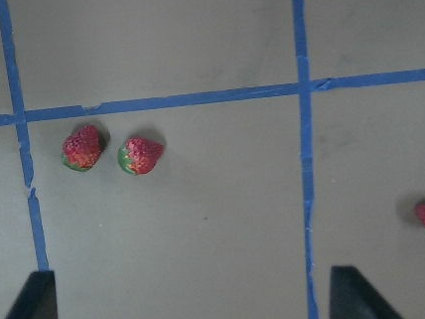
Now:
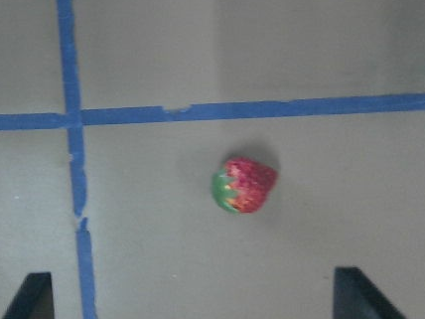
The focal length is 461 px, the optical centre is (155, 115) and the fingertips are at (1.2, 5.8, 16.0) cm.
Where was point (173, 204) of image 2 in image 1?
[94, 173]
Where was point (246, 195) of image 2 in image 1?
[139, 161]
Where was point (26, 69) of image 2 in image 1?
out of view
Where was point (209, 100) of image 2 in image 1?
[112, 99]
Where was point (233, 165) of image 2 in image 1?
[130, 142]
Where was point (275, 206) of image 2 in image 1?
[165, 170]
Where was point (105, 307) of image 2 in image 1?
[53, 253]
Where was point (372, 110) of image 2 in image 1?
[222, 100]
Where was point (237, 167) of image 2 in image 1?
[132, 143]
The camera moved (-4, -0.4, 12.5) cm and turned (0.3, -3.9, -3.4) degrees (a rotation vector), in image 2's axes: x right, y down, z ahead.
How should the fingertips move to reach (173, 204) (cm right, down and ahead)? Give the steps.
Match in image 1: (94, 173)
Lens distortion: small
Without the rotation = (94, 173) rotated by (-0.3, 3.9, 3.4) degrees = (122, 172)
Disparity in x = 122 − 173 = -51 px
Pixels from centre = 122 − 155 = -33 px
Depth = (focal length × move right − pixels from centre × move ahead) ÷ disparity = (461 × (-4) − (-33) × 12.5) ÷ (-51) = (-1844 − (-412.5)) ÷ (-51) = -1431.5 ÷ (-51) = 28.1 cm
Right of the camera = (x − centre x) × depth ÷ focal length = (173 − 155) × 28.1 ÷ 461 = 1.1 cm
Down from the camera = (y − centre y) × depth ÷ focal length = (204 − 115) × 28.1 ÷ 461 = 5.4 cm
Offset = (right, down, depth) − fingertips = (1.1, 5.4, 28.1) − (1.2, 5.8, 16.0) = (-0.1, -0.4, 12.1) cm
Between the fingers? no
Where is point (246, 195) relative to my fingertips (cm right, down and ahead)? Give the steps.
Match in image 1: (139, 161)
Lens distortion: small
Without the rotation = (139, 161) rotated by (-0.3, 3.9, 3.4) degrees = (168, 163)
Disparity in x = 168 − 246 = -78 px
Pixels from centre = 168 − 155 = 13 px
Depth = (focal length × move right − pixels from centre × move ahead) ÷ disparity = (461 × (-4) − 13 × 12.5) ÷ (-78) = (-1844 − 162.5) ÷ (-78) = -2006.5 ÷ (-78) = 25.7 cm
Right of the camera = (x − centre x) × depth ÷ focal length = (246 − 155) × 25.7 ÷ 461 = 5.1 cm
Down from the camera = (y − centre y) × depth ÷ focal length = (195 − 115) × 25.7 ÷ 461 = 4.5 cm
Offset = (right, down, depth) − fingertips = (5.1, 4.5, 25.7) − (1.2, 5.8, 16.0) = (3.9, -1.3, 9.7) cm
Between the fingers? no
